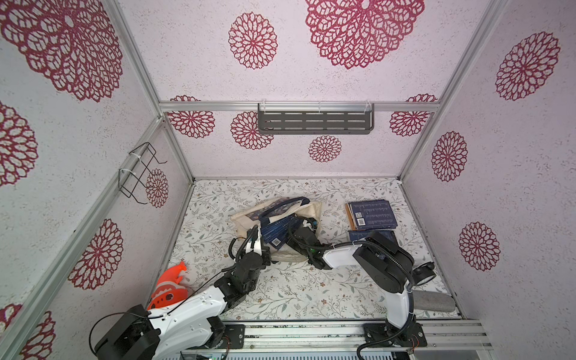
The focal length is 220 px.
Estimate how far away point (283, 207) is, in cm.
95.8
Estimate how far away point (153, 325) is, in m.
0.44
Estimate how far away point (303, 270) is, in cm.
90.6
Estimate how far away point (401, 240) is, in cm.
99.1
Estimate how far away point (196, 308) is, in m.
0.52
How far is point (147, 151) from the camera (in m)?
0.85
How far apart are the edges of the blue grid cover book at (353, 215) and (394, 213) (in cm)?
18.9
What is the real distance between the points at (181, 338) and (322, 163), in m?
0.98
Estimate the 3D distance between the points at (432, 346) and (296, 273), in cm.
50.8
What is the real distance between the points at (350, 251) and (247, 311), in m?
0.46
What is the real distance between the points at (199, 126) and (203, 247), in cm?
55.2
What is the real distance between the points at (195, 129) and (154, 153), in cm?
24.2
